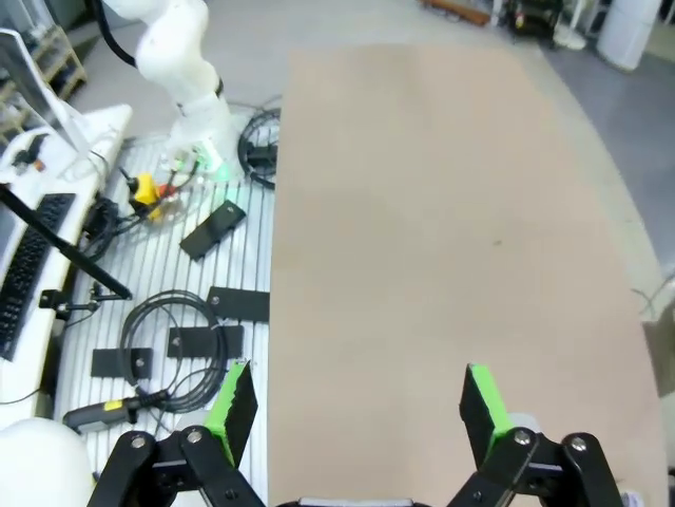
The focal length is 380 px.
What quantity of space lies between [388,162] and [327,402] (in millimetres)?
417

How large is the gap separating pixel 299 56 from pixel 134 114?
6.490 feet

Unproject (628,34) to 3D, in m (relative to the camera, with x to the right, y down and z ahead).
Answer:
(2.243, -1.774, 1.941)

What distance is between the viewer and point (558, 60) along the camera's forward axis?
2243 mm

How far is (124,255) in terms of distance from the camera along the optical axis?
0.784m

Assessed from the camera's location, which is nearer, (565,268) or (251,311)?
(565,268)

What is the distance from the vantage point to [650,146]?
1835 millimetres

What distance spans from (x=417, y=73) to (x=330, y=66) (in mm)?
202

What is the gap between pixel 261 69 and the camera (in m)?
2.281

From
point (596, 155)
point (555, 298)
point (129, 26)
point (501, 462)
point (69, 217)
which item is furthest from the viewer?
point (129, 26)

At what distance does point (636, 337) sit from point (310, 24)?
115.00 inches

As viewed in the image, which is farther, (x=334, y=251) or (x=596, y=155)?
(x=596, y=155)

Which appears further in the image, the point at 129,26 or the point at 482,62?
the point at 129,26

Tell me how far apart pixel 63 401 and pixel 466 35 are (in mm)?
3053

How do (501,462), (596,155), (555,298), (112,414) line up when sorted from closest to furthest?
(501,462) < (555,298) < (112,414) < (596,155)

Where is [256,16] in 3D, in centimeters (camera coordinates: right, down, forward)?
(-69.5, -208.9, 272.3)

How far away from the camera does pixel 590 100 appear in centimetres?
202.6

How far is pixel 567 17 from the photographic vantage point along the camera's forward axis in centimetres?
227.5

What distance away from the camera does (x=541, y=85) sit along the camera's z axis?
2084mm

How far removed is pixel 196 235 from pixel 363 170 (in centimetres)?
37.8

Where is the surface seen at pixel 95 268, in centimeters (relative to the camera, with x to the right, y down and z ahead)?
(-39.9, 0.9, 54.0)

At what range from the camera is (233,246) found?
77.6 centimetres

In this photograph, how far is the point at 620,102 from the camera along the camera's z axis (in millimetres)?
2030
